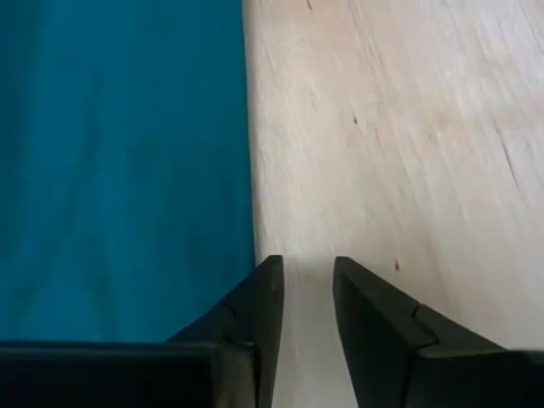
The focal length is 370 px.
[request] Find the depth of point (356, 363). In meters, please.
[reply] 0.084
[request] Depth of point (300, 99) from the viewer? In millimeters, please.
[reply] 126
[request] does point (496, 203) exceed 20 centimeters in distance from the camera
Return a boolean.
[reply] False
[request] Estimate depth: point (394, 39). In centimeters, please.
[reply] 12.1
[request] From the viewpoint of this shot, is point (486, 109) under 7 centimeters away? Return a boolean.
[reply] False
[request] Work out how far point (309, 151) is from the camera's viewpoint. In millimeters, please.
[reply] 122
